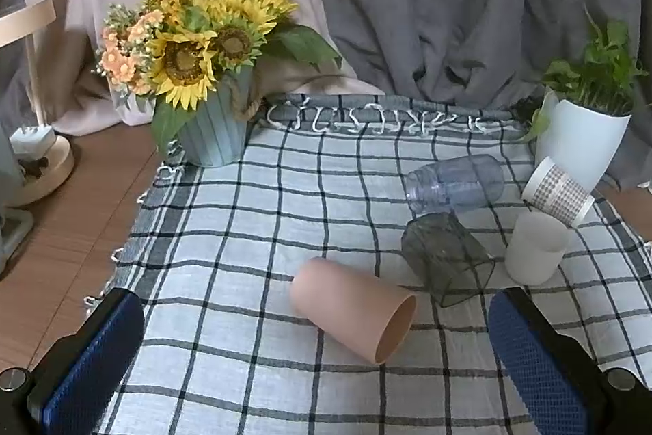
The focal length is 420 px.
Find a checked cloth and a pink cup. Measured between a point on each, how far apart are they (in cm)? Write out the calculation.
Checked cloth: pixel (251, 425), depth: about 30.8 cm
Pink cup: pixel (353, 317), depth: about 34.1 cm
Difference in the image plane: about 12.6 cm
Depth difference = 34.1 - 30.8 = 3.3 cm
Total distance = sqrt(difference in the image plane^2 + depth difference^2) = sqrt(12.6^2 + 3.3^2) = 13.0 cm
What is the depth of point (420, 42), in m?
0.65
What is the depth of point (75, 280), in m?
0.44
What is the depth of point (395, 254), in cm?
47.9
